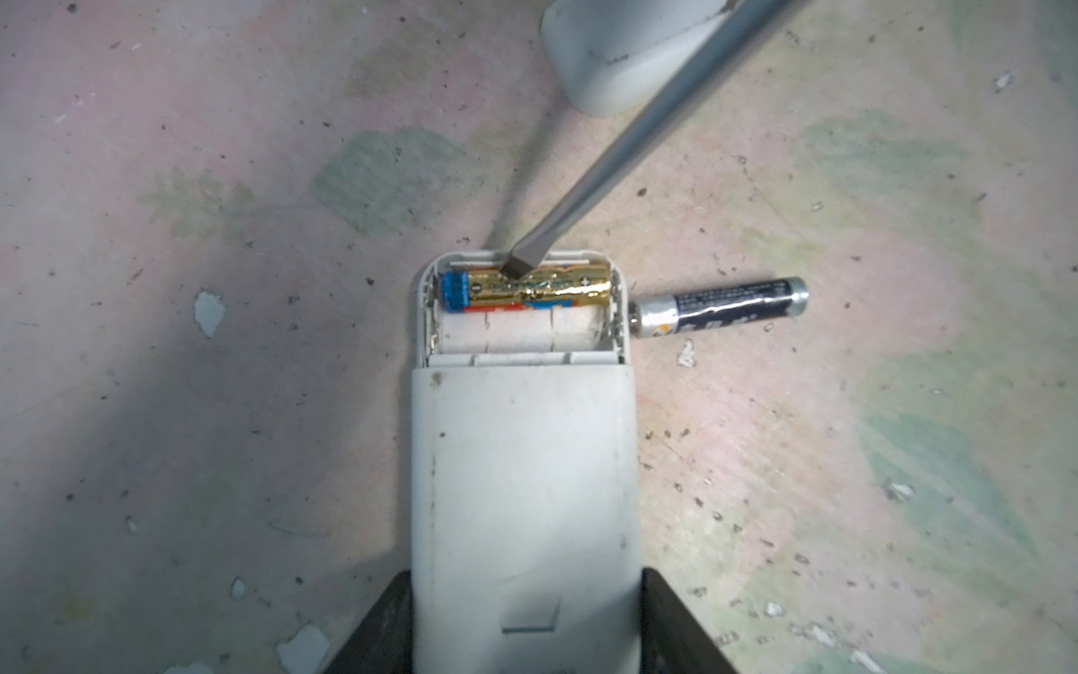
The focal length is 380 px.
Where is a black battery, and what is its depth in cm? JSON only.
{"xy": [729, 304], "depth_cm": 9.6}
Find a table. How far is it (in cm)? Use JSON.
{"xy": [174, 174], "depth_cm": 11.5}
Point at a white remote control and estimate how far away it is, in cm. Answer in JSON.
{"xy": [522, 478], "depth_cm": 8.6}
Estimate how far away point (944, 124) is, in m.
0.10
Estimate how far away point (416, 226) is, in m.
0.11
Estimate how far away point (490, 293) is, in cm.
9.7
